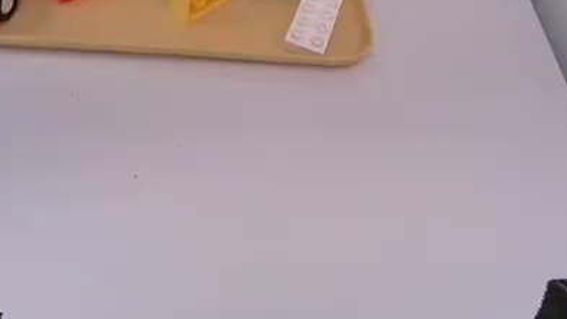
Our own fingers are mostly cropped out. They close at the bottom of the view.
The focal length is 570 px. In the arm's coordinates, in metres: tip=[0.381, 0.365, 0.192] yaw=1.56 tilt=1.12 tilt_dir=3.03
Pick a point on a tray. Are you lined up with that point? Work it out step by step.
Tray: at (119, 20)
Going straight down, the gripper lands: below the picture
Offset right in the picture ≈ -0.072 m
Offset up in the picture ≈ 0.280 m
Picture right, in the arm's axes = (cos(yaw), sin(yaw)) = (cos(1.56), sin(1.56)) = (0.011, 1.000)
Picture up, in the arm's axes = (-sin(yaw), cos(yaw)) = (-1.000, 0.011)
Move = offset right · picture right + offset up · picture up = -0.072 · (0.011, 1.000) + 0.280 · (-1.000, 0.011) = (-0.281, -0.069) m
New position = tip + move = (0.381, 0.365) + (-0.281, -0.069) = (0.100, 0.296) m
Distance to move = √((-0.281)² + (-0.069)²) = 0.289 m
Lined up (within 0.02 m)? 0.289 ≥ 0.02, so no
